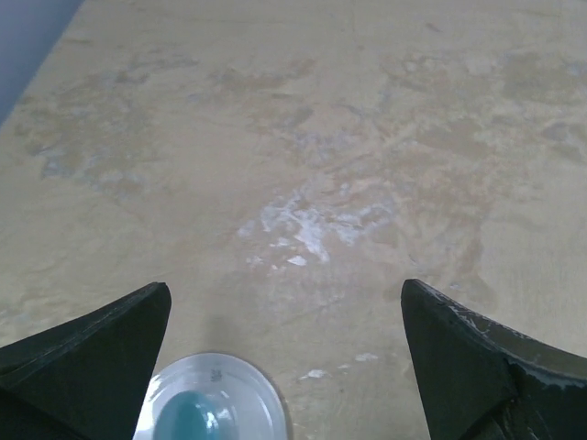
Q1. Estimate how far the spot at (80, 324) lies from the spot at (537, 416) in the physical scene. Give it in m.
A1. 0.099 m

Q2. Estimate how far the spot at (578, 96) lies from the spot at (138, 229) in the physical scene. Give it in m.
A2. 0.261 m

Q3. Estimate how far the spot at (27, 306) lies from the spot at (162, 205) in the physical scene. Give it in m.
A3. 0.084 m

